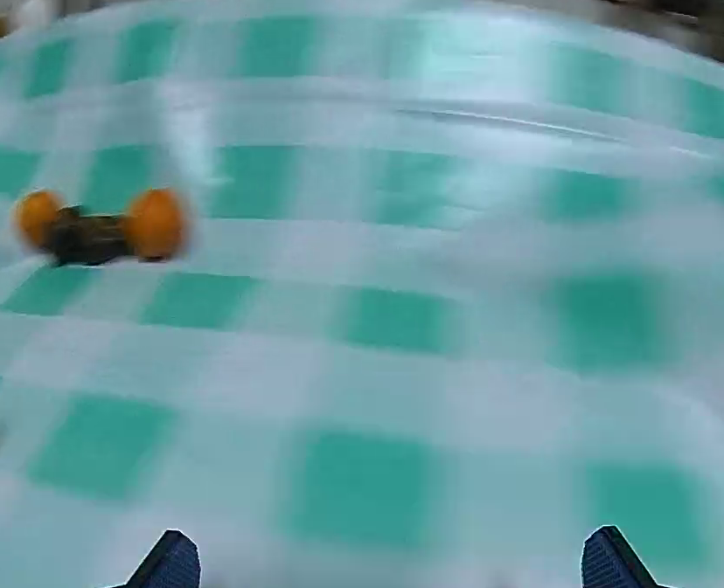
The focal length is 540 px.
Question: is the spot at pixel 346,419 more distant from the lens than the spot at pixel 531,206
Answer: no

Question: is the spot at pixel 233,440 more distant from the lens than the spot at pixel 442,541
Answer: yes

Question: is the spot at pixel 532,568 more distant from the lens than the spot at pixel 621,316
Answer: no

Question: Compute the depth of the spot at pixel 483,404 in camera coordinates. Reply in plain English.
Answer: Close to 230 millimetres.

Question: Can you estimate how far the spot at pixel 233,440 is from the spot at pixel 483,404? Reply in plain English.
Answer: 110 millimetres

